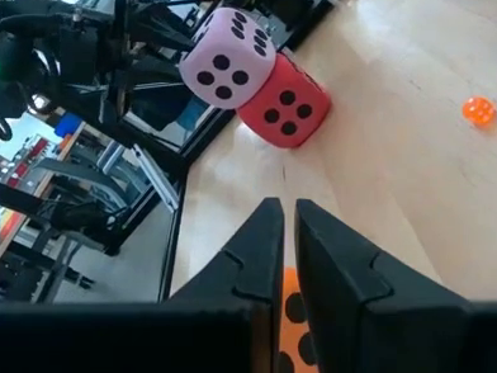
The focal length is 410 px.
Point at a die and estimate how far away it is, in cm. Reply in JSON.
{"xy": [225, 70], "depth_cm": 42.7}
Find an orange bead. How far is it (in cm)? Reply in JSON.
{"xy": [478, 108], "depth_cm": 27.2}
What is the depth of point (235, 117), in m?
0.739
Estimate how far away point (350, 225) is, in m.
0.324
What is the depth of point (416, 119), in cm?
33.1
